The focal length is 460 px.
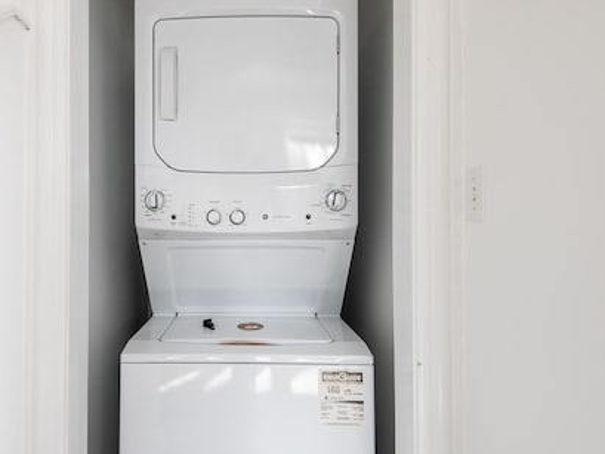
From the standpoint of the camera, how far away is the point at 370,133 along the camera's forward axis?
1861 millimetres

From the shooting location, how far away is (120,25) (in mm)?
1937

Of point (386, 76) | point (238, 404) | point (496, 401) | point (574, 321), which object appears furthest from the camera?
point (386, 76)

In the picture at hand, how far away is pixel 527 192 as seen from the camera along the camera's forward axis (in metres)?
0.97

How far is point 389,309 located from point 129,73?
1.55m

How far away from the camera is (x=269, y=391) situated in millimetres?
1341

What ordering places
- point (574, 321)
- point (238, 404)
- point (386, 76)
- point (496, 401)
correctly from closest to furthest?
point (574, 321) → point (496, 401) → point (238, 404) → point (386, 76)

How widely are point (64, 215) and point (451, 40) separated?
1106 millimetres

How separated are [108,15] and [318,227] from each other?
48.3 inches

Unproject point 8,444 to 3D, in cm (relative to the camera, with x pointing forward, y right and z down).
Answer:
(105, -73, 54)

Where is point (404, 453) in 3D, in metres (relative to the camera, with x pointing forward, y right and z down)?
(1.27, 0.26, 0.60)

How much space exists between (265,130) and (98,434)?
1238 millimetres

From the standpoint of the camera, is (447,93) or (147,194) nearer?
(447,93)

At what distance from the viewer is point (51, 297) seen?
1140mm

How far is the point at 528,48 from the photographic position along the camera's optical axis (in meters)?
0.95

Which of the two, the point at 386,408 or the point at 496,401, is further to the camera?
the point at 386,408

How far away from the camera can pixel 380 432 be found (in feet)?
5.62

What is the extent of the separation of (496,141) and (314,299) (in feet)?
3.11

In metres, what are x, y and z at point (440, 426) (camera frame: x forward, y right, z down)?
(1.22, 0.34, 0.50)

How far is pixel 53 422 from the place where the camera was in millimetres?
1140

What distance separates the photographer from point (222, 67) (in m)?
1.54

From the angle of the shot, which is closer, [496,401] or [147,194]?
[496,401]

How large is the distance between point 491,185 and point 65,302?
110 cm
